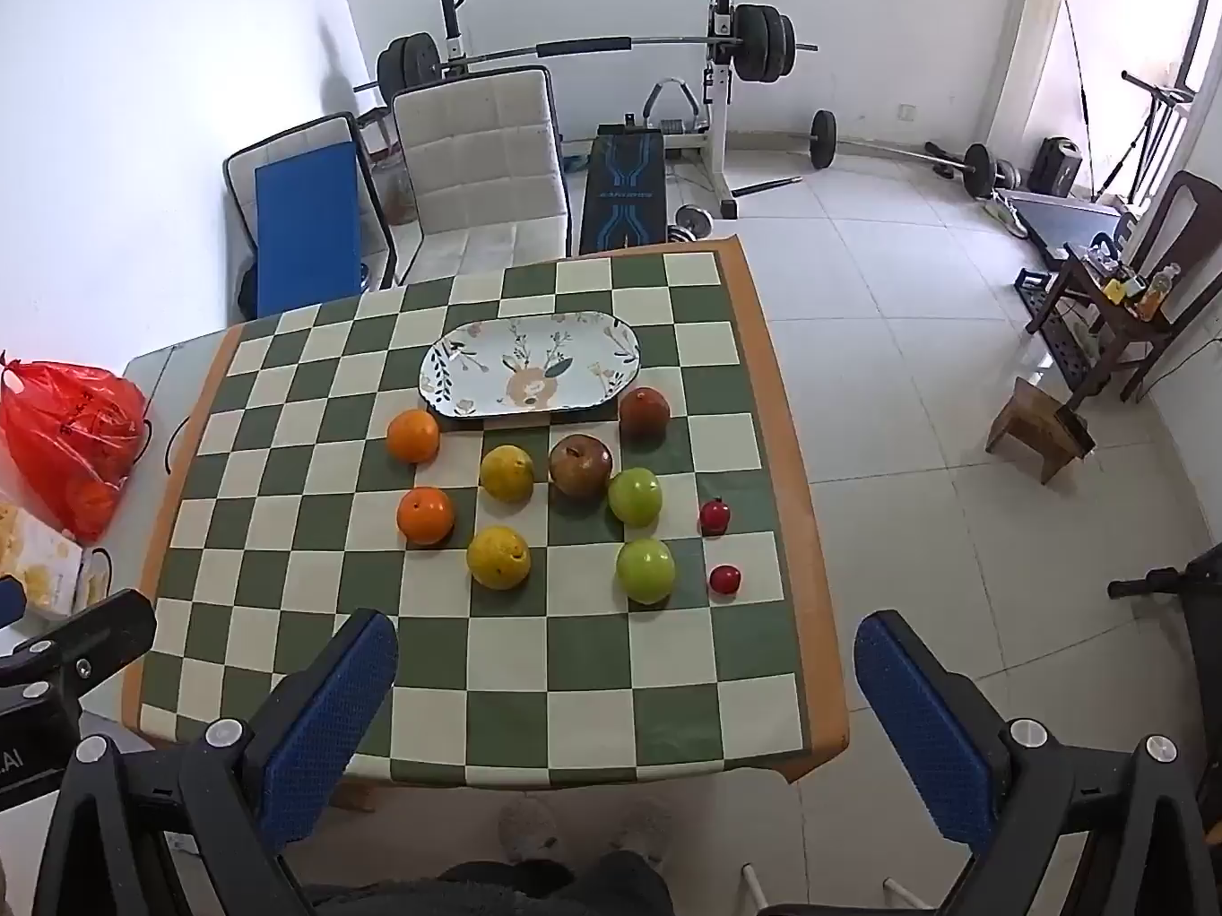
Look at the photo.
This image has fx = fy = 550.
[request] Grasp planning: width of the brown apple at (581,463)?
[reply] 6 cm
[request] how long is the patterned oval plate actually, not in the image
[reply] 27 cm
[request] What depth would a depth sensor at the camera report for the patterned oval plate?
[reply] 67 cm
